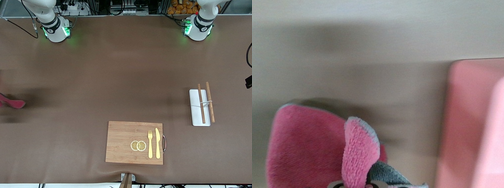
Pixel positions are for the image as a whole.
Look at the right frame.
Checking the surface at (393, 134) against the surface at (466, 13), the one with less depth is the surface at (466, 13).
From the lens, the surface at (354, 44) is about 228 millimeters away.
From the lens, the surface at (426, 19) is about 227 millimeters away.
